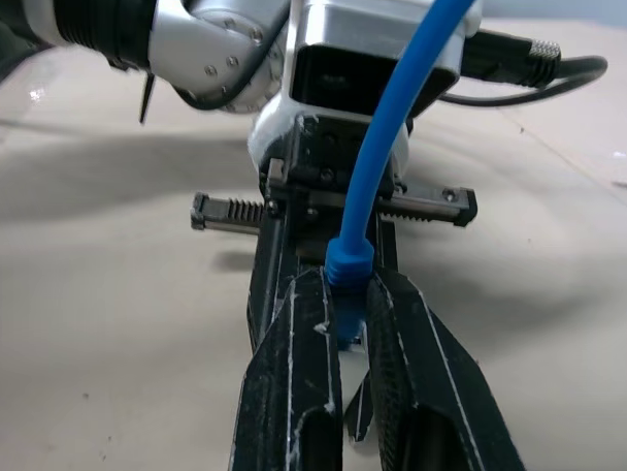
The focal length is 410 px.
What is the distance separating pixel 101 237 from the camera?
0.18m

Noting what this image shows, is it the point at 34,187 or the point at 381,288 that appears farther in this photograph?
the point at 34,187

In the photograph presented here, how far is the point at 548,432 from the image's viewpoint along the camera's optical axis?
4.84 inches

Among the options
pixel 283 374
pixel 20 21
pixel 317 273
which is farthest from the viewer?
pixel 20 21

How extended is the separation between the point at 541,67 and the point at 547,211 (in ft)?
0.35

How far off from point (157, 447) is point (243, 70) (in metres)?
0.15

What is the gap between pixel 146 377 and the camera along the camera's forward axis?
5.07 inches

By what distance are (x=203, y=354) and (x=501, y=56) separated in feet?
0.45

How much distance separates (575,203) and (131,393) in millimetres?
233

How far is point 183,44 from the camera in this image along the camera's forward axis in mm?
179

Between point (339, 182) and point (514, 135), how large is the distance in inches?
8.32

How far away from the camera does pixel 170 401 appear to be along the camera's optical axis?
12.3 cm

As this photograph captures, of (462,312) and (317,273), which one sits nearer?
(317,273)

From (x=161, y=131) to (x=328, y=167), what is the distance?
0.554ft

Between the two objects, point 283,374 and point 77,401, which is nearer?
point 283,374

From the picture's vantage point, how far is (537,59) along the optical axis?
13.0cm

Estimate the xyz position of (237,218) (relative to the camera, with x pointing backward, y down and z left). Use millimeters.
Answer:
(-160, -6, 30)

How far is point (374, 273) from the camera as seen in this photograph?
8.7cm

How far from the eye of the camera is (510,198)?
22.4cm

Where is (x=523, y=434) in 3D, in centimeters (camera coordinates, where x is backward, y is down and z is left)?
(-12.2, 6.0, -6.3)

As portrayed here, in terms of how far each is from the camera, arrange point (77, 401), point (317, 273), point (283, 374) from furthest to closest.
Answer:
point (77, 401) > point (317, 273) > point (283, 374)

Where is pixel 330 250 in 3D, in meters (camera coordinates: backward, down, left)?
(-0.086, 0.003, -0.003)

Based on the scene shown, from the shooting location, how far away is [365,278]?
0.09 meters
